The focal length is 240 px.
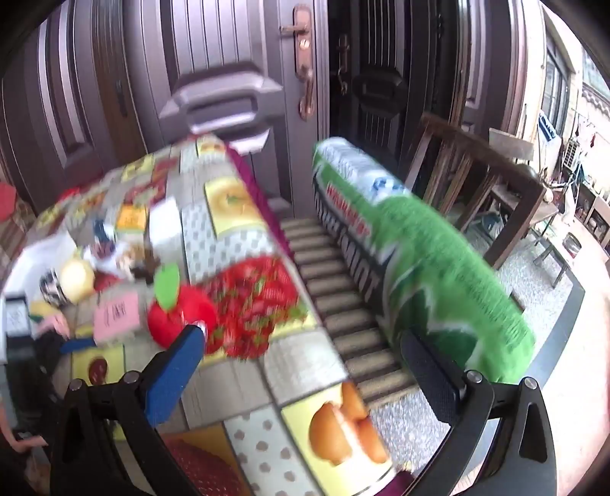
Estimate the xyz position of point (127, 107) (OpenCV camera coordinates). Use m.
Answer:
(-0.613, -0.527, 0.516)

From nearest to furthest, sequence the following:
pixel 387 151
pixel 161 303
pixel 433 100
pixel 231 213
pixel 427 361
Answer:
pixel 427 361, pixel 161 303, pixel 231 213, pixel 433 100, pixel 387 151

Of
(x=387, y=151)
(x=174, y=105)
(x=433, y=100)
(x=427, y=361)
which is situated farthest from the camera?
(x=387, y=151)

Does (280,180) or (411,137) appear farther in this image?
(411,137)

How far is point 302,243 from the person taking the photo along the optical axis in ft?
1.84

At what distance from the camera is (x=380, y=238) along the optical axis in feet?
1.16

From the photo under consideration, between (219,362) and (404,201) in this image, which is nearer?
(219,362)

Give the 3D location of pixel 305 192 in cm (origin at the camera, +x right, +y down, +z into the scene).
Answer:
(1.3, -35.5, 122.9)

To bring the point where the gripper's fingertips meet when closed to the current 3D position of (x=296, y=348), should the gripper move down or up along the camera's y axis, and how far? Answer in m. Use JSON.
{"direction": "down", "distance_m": 0.049}

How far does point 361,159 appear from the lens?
53.5cm

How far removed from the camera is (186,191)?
1.282ft

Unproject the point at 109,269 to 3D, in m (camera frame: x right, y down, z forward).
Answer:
(-0.278, 0.015, 0.254)

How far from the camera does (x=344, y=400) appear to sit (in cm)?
18.1

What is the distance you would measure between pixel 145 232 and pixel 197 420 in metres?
0.28

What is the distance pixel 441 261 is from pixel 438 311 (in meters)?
0.07

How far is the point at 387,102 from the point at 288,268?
160.0 cm

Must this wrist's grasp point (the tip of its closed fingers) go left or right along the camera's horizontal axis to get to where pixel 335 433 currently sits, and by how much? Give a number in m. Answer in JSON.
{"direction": "right", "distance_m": 0.026}

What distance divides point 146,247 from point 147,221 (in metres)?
0.06

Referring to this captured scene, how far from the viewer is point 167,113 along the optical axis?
27.28 inches

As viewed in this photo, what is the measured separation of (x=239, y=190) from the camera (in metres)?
0.41

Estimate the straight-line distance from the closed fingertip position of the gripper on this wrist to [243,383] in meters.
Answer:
0.11

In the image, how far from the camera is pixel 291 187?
1.18 metres

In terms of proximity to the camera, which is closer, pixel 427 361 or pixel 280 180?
pixel 427 361

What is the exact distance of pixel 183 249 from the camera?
29.3cm

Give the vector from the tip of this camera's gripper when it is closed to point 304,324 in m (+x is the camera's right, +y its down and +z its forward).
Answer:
(0.001, 0.032, 0.106)

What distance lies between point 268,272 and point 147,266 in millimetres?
173

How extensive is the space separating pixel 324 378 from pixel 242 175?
17.52 inches
